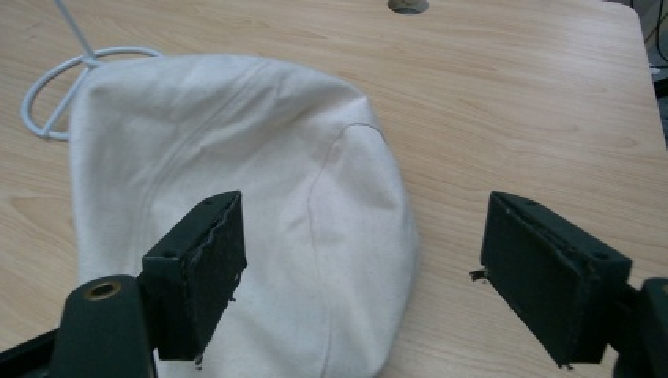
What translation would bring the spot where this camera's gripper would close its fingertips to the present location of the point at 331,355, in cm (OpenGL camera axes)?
(-1.0, -7.1, -4.7)

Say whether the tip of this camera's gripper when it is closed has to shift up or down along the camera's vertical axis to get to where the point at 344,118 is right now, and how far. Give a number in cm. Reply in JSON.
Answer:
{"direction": "up", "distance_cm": 5.0}

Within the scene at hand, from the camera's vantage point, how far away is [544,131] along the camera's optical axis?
0.918 ft

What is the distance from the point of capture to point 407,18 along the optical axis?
0.395 m

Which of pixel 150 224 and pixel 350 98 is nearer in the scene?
pixel 150 224

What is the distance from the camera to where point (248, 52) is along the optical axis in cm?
35.7

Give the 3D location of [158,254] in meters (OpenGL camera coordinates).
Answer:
(-0.034, -0.013, -0.066)

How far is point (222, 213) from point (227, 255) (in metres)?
0.011

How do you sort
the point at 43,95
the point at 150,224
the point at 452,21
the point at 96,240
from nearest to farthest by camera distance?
the point at 96,240
the point at 150,224
the point at 43,95
the point at 452,21

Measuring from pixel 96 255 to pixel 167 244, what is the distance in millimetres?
87

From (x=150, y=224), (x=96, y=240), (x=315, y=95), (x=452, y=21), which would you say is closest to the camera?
(x=96, y=240)

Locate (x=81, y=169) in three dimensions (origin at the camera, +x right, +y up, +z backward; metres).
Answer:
(-0.106, 0.008, -0.143)

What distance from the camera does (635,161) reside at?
0.849 feet

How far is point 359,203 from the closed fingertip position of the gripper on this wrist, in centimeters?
9.7

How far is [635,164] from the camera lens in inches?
10.14

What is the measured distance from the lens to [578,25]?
373 millimetres

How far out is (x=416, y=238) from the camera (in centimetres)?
19.1

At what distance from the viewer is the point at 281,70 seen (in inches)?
7.81

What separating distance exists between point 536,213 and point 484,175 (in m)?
0.187

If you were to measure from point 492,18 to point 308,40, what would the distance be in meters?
0.213

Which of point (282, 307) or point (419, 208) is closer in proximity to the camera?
point (282, 307)

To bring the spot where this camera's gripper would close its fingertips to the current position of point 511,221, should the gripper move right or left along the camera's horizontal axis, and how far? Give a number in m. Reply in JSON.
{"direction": "right", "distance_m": 0.034}

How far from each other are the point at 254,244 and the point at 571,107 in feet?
0.949

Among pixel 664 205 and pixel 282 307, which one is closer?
pixel 282 307

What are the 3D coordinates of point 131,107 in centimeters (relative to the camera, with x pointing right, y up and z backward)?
(-10.1, 4.0, -17.0)

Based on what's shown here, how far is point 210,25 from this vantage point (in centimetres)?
39.2

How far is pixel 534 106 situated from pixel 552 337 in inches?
11.15
